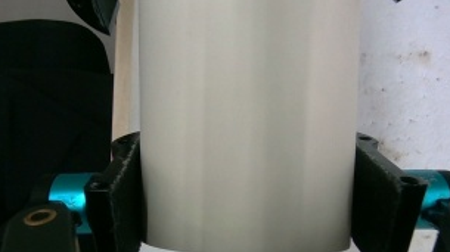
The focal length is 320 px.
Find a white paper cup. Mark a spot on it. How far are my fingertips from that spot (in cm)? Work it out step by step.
Where the fingertips would meet: at (240, 189), depth ≈ 11.2 cm
White paper cup: at (245, 120), depth ≈ 7.6 cm
Ahead = object depth − fingertip depth = 7.6 − 11.2 = -3.6 cm
Right of the fingertips ≈ -0.2 cm
Down from the fingertips ≈ -1.8 cm
Total distance = √(ahead² + right² + down²) = √((-3.6)² + (-0.2)² + (-1.8)²) = 4.0 cm
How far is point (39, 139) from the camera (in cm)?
38.0
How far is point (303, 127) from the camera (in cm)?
7.7
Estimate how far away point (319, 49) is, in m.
0.08
